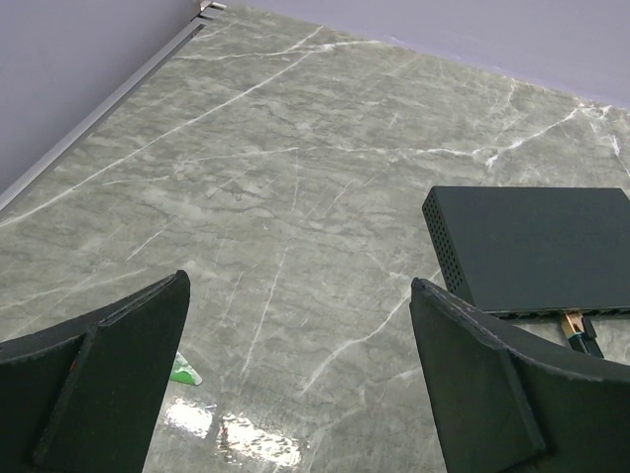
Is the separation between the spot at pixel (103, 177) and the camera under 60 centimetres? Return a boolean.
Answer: true
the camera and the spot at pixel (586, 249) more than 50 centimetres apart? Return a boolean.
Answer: false
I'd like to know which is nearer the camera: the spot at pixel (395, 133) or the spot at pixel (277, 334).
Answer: spot at pixel (277, 334)
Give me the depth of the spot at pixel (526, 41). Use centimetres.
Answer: 40.4
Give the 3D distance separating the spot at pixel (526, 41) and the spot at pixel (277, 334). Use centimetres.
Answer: 39.9
